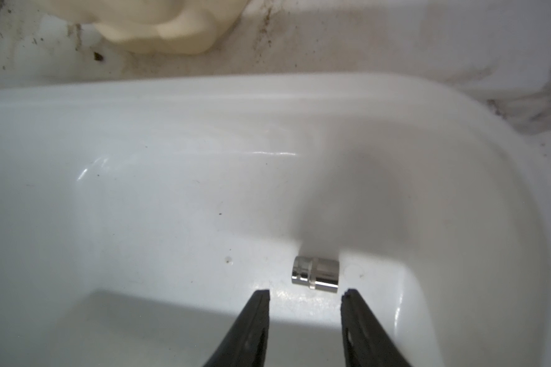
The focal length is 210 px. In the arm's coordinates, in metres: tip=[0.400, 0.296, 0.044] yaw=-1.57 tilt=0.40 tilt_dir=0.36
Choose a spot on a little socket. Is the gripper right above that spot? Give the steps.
Little socket: at (315, 273)
Going straight down, the gripper lands at: (306, 277)
Error right in the image: about 0.005 m
Error up in the image: about 0.003 m
Image right, in the arm's axes = (cos(yaw), sin(yaw)) = (cos(-1.57), sin(-1.57)) = (0.001, -1.000)
Image up, in the arm's axes = (-sin(yaw), cos(yaw)) = (1.000, 0.001)
Move = error right * image right + error up * image up = 0.005 * (0.001, -1.000) + 0.003 * (1.000, 0.001) = (0.003, -0.005) m
New position = tip + move = (0.400, 0.296) + (0.003, -0.005) = (0.403, 0.291) m
Length of the move = sqrt(0.003^2 + (-0.005)^2) = 0.006 m
Lined up (within 0.02 m)? 0.006 < 0.02, so yes
